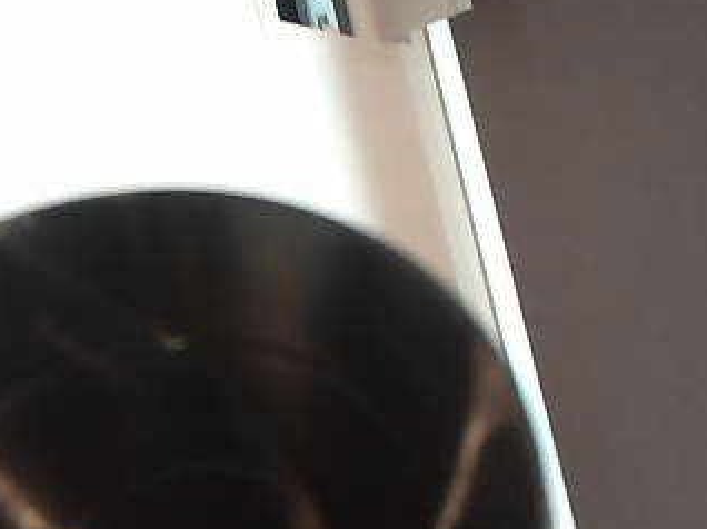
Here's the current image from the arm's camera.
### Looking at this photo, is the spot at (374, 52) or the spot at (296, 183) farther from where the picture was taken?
The spot at (374, 52).

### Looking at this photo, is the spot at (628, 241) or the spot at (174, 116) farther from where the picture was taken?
The spot at (628, 241).

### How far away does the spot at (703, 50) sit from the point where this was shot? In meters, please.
0.484 m.

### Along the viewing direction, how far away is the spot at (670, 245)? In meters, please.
0.499 m.

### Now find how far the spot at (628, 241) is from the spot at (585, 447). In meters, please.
0.113 m.

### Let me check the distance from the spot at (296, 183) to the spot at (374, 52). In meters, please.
0.119 m.

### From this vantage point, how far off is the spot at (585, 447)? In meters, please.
0.537 m.

